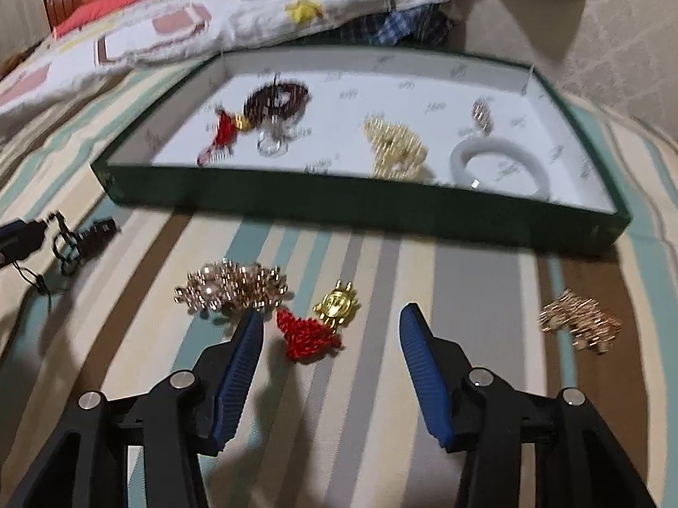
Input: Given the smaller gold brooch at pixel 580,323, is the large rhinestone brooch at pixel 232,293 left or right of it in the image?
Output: left
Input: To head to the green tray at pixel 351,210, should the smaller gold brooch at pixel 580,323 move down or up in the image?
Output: up
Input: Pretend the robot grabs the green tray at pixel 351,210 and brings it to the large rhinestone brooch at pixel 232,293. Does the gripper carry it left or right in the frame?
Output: left
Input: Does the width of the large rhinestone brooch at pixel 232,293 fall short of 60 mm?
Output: yes
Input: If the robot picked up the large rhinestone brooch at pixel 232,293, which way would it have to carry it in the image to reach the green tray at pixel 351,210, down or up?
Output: up
